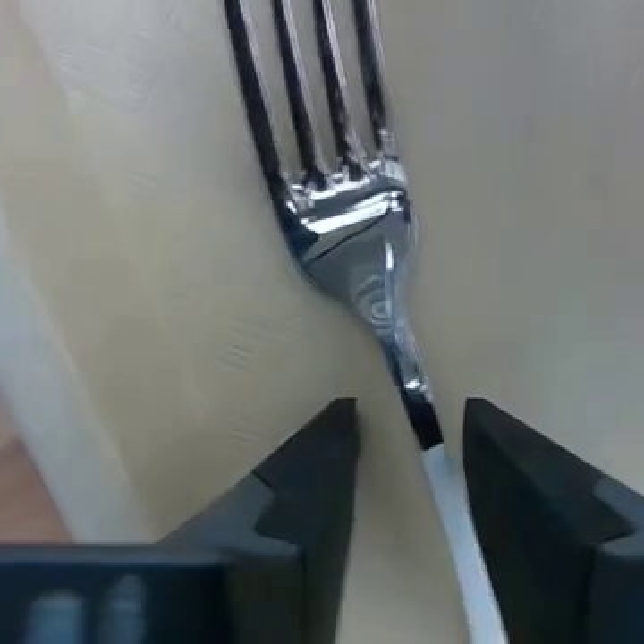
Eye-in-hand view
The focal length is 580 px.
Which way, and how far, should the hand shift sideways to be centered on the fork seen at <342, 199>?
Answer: Left 1.3 cm.
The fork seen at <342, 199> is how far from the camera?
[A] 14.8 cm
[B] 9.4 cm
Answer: B
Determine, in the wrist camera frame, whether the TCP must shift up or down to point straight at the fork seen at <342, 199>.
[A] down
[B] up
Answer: B
